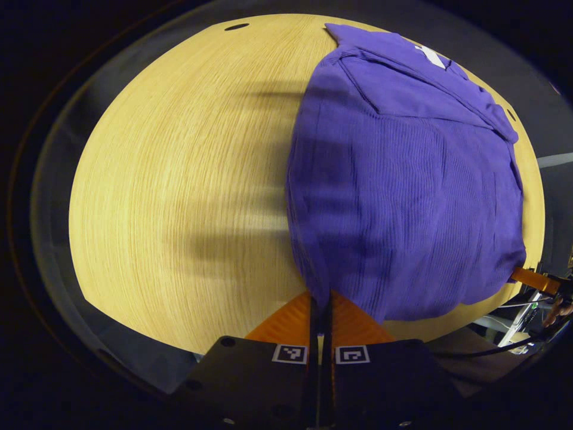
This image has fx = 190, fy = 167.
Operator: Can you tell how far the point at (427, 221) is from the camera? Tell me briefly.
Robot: 0.132 metres.
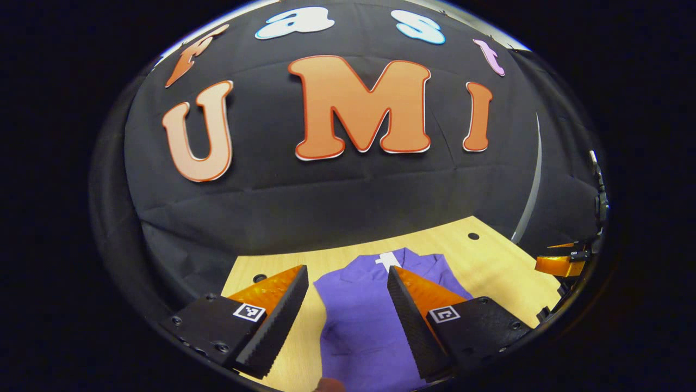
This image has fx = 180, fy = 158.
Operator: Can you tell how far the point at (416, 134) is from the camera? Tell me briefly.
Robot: 0.402 metres.
